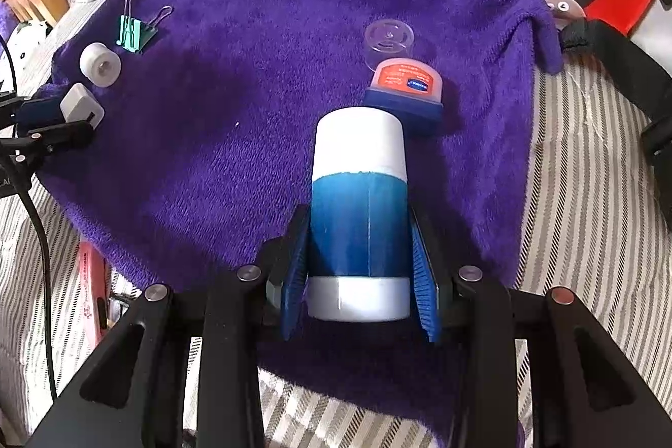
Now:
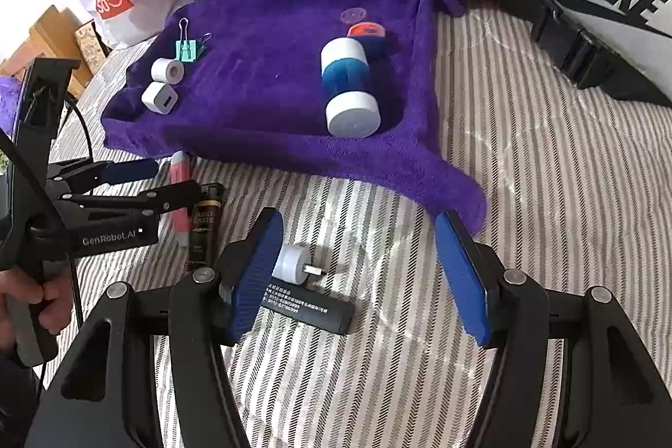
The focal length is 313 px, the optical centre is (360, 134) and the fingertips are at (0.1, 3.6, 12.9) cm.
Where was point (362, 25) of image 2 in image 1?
[402, 65]
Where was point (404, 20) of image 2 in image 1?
[473, 62]
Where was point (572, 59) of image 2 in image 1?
out of view
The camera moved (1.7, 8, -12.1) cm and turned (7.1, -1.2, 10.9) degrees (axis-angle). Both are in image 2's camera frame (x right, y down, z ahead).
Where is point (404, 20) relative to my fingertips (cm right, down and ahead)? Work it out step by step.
Match in image 1: (473, 62)
Lens distortion: small
Corrected for the turn = (473, 62) rotated by (-7.1, 1.2, -10.9) degrees = (466, 81)
Disparity in x = 466 - 404 = 62 px
Pixels from centre = 466 - 360 = 106 px
Depth = (focal length · move right - pixels from centre · move ahead) / disparity = (313 · 1.7 - 106 · (-12.1)) / 62 = (532.1 - (-1282.6)) / 62 = 1814.7 / 62 = 29.3 cm
Right of the camera ≈ 4.3 cm
Down from the camera ≈ -11.3 cm
From the fingertips = (right, down, depth) - fingertips = (4.3, -11.3, 29.3) - (0.1, 3.6, 12.9) = (4.2, -14.9, 16.4) cm
Would closing now pinch that exact spot? no
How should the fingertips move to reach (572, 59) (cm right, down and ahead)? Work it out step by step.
Match in image 1: out of view, so can't triangulate
Depth ≈ 21.1 cm
Right of the camera ≈ 17.7 cm
Down from the camera ≈ -6.3 cm
From the fingertips = (right, down, depth) - fingertips = (17.7, -6.3, 21.1) - (0.1, 3.6, 12.9) = (17.6, -9.9, 8.2) cm
Would closing now pinch that exact spot? no
